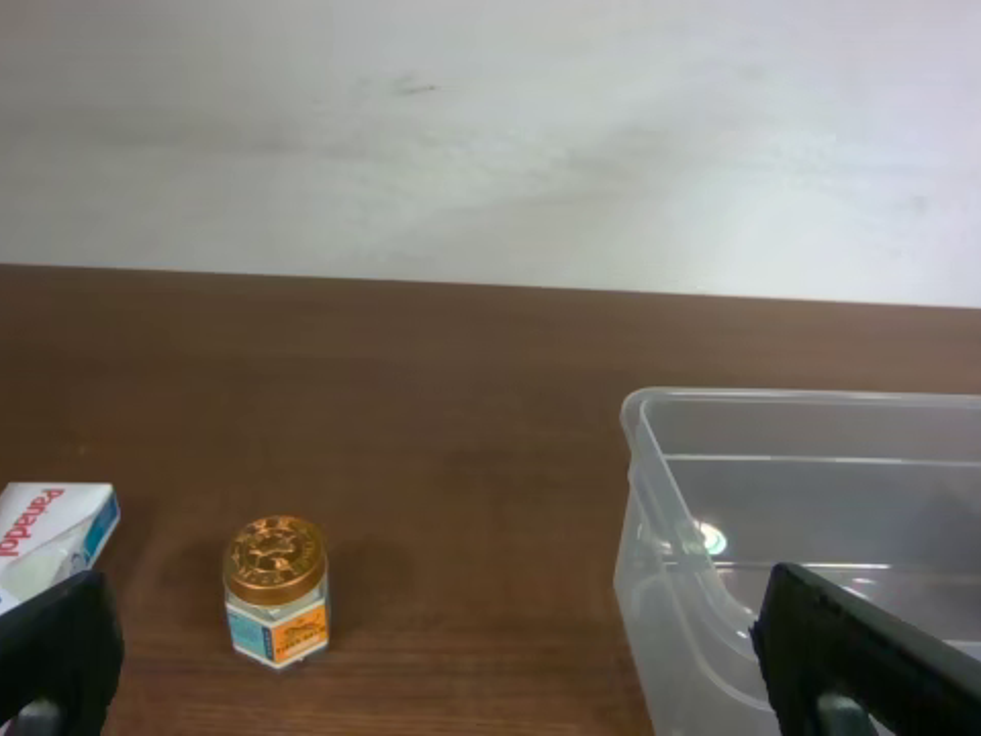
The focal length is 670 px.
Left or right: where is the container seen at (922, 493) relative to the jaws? Relative to the end effector, the container seen at (922, 493) falls on the right.
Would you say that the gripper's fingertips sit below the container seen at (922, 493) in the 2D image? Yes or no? Yes.
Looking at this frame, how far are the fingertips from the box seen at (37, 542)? From the end effector fingertips to the box seen at (37, 542) it is 25.9cm.
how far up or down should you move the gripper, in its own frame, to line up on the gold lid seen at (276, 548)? In the gripper frame, the vertical correction needed to align with the gold lid seen at (276, 548) is 10.7cm down.
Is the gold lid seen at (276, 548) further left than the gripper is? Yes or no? Yes.
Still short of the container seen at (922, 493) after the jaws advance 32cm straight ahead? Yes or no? No.
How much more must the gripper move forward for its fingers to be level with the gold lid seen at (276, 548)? Ignoring sideways offset, the gold lid seen at (276, 548) is ahead of the fingertips along the approach axis by 13.4cm.
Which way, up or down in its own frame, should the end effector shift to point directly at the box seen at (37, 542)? For pointing at the box seen at (37, 542), the required vertical shift in the gripper's frame is down.
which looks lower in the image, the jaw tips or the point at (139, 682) The point at (139, 682) is lower in the image.
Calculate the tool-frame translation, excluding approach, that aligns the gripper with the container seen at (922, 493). The alignment correction needed for the container seen at (922, 493) in gripper coordinates is 22.3cm right and 11.5cm down.
